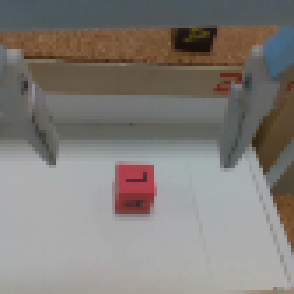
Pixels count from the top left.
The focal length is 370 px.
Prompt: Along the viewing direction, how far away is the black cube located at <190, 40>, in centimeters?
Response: Maybe 33.6 cm.

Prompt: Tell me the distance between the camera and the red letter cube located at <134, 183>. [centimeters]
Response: Maybe 33.6 cm.

